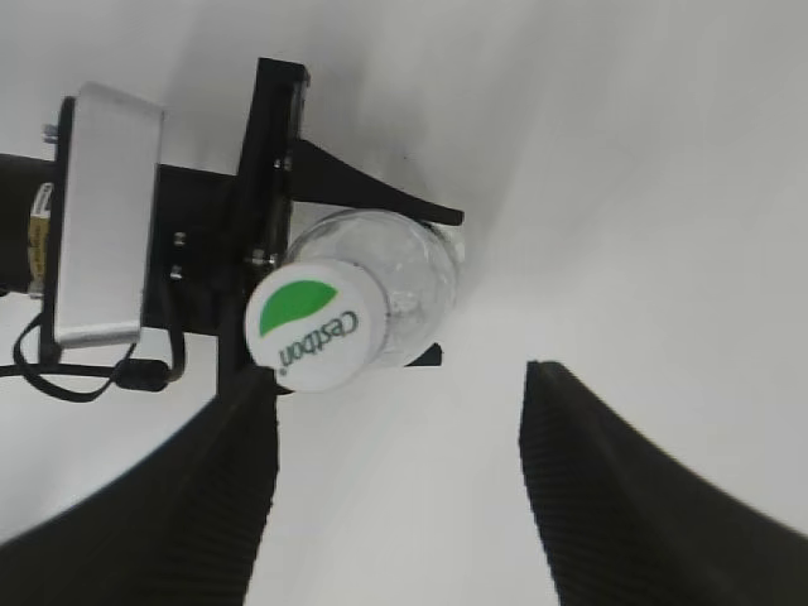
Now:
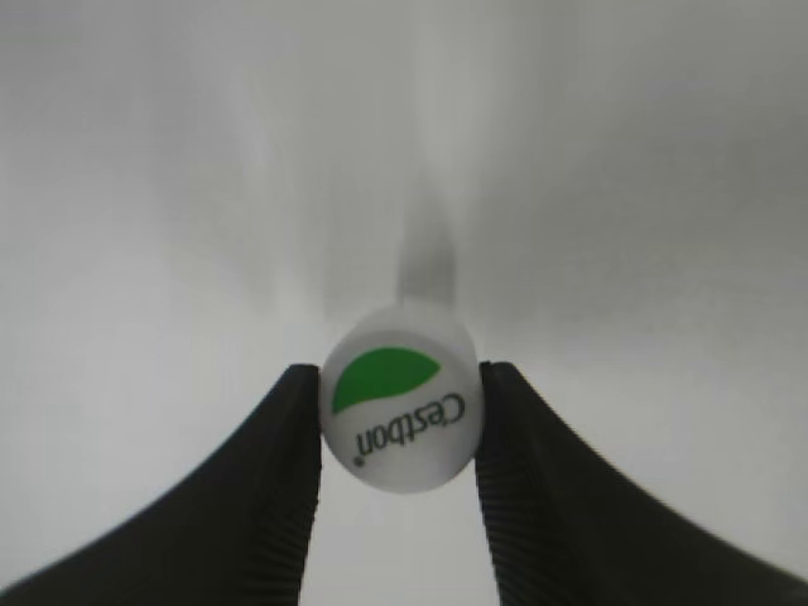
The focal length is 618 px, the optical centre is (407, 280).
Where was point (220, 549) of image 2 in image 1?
on the gripper
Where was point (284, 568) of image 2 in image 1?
on the gripper
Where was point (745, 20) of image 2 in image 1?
out of view
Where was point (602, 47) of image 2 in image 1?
out of view
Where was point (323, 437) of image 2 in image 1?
on the gripper
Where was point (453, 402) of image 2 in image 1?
moved
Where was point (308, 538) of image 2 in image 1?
on the gripper
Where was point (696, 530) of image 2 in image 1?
on the gripper
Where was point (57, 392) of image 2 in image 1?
hidden
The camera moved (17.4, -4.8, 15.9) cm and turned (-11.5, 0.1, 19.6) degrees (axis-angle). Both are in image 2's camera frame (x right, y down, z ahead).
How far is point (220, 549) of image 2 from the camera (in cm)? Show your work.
In image 1: it moves with the camera, so can't triangulate
Estimated depth ≈ 6.4 cm
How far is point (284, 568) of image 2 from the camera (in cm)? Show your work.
In image 1: it moves with the camera, so can't triangulate
Estimated depth ≈ 8.6 cm
